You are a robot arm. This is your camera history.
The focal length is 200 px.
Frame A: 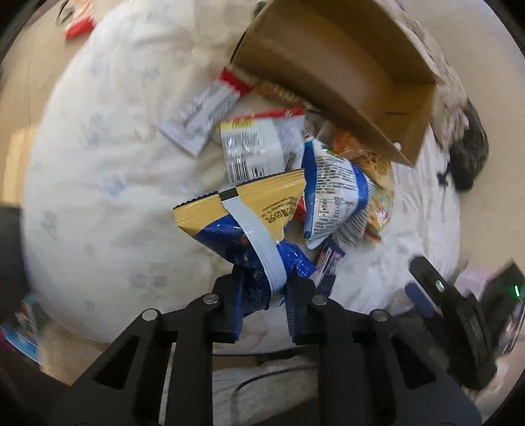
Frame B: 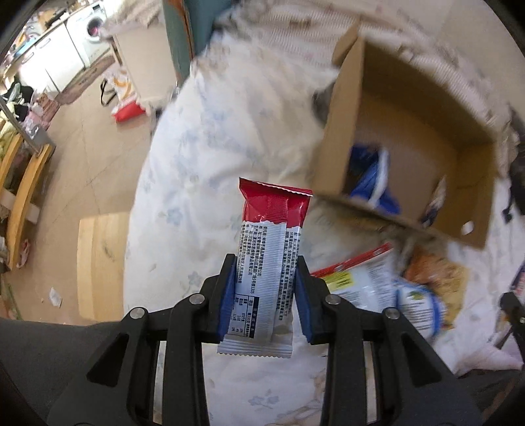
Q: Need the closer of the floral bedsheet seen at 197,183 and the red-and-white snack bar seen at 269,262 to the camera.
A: The red-and-white snack bar.
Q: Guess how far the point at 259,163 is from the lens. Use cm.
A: About 24.5 centimetres.
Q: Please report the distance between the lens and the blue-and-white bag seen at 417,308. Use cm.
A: About 14.3 centimetres.
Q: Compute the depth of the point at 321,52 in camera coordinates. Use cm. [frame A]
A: About 22.8 centimetres.
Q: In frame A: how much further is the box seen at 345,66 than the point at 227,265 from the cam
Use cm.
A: About 6.2 centimetres.
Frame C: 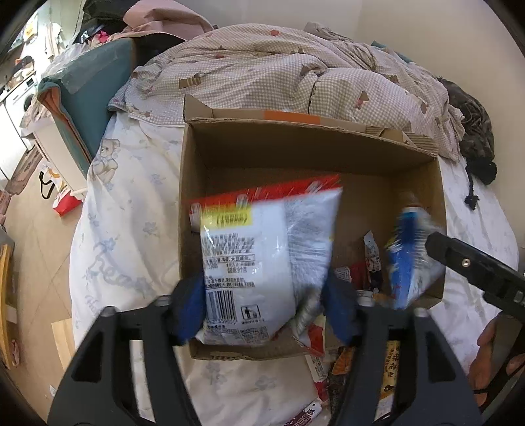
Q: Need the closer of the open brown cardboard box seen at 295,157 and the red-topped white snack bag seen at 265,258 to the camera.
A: The red-topped white snack bag.
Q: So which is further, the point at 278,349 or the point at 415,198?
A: The point at 415,198.
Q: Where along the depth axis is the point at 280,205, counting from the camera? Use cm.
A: About 9.4 centimetres.
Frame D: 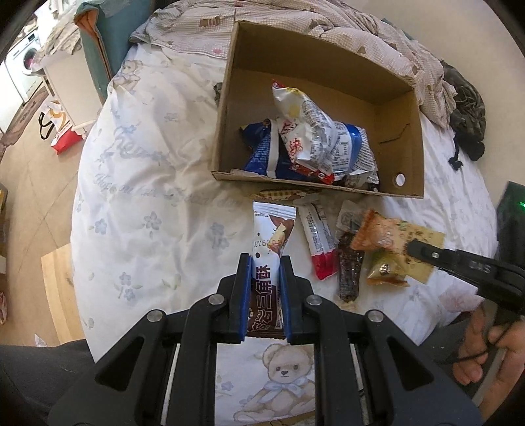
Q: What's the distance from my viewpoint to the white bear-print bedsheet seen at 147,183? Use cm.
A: About 22.3 centimetres.
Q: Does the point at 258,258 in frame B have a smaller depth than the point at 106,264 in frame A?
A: Yes.
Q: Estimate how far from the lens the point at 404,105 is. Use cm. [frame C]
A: About 31.2 centimetres.
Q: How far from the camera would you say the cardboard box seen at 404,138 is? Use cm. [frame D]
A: About 25.2 centimetres.
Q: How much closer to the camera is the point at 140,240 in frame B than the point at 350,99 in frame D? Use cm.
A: 8.8 centimetres.
